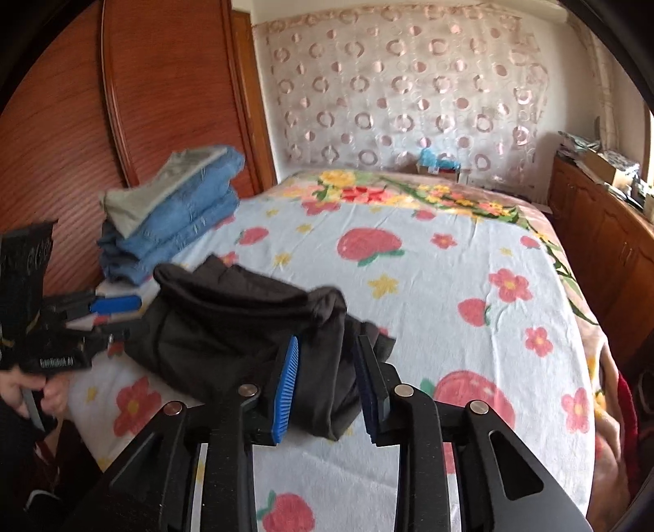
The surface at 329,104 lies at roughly 66.7 in from the camera.
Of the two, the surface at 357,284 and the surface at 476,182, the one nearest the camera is the surface at 357,284.
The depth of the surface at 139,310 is 11.3 in.
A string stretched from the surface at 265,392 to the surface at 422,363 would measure 6.1 in.
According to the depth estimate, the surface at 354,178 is 54.3 in from the camera.
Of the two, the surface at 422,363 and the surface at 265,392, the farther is the surface at 422,363.
